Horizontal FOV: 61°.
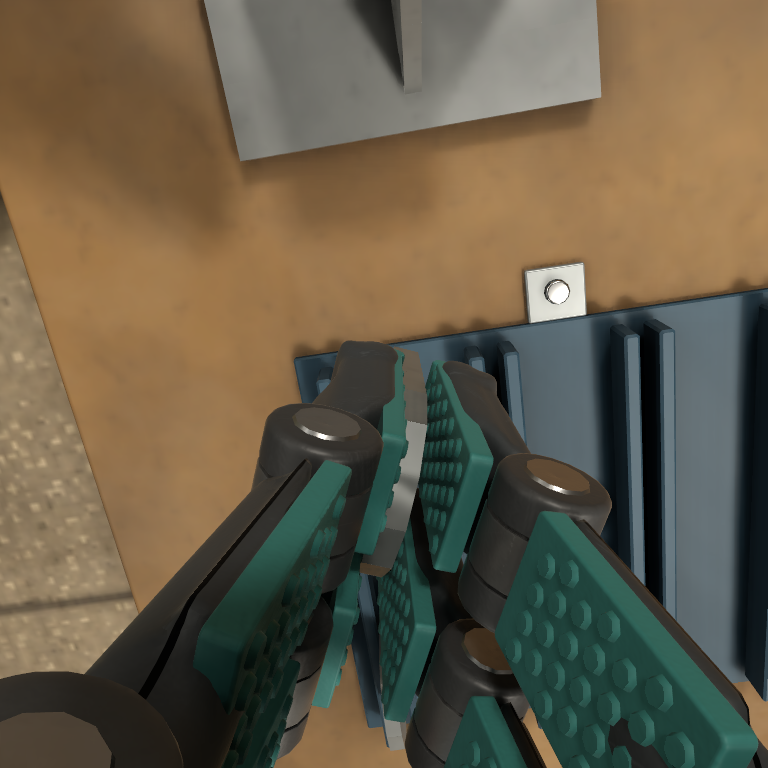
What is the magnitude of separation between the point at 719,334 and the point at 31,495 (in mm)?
1298

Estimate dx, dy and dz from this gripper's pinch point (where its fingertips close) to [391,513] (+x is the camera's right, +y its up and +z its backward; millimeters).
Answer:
(0, -1, 8)

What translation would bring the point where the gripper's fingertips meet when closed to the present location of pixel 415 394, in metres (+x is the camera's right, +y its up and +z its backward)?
(0.005, 0.020, -0.003)

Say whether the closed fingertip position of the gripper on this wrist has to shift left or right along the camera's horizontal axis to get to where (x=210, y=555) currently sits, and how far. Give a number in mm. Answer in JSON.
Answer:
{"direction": "left", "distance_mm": 18}

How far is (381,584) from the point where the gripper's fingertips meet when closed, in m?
0.021

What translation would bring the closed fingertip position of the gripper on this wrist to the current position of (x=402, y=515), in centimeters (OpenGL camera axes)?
(0.2, -0.2, 0.8)

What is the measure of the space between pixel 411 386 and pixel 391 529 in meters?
0.030

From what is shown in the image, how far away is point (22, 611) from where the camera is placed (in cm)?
134.0

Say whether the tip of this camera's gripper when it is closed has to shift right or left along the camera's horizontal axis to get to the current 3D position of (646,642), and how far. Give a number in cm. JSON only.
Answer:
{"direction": "right", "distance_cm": 2.3}

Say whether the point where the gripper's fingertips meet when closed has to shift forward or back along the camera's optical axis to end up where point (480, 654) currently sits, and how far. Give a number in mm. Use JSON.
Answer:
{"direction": "back", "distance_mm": 30}

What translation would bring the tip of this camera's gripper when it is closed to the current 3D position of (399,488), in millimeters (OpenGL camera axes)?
(2, 3, 9)

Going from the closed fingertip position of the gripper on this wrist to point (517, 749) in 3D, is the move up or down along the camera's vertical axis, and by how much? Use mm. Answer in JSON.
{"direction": "down", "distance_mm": 24}

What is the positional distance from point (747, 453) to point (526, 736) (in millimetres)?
245

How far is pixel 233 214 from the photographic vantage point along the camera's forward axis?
25.6 cm

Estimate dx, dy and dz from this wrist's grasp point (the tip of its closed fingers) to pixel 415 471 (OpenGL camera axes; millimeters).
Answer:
(5, 6, 8)

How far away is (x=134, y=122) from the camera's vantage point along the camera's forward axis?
24.5cm

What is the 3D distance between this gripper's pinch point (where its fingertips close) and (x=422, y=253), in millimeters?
154

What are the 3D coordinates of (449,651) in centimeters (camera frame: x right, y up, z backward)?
(1.0, -3.9, -9.7)

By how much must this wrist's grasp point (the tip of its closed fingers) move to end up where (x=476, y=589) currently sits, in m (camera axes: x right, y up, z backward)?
(0.012, -0.006, 0.037)

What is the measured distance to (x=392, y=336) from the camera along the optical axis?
10.72 inches
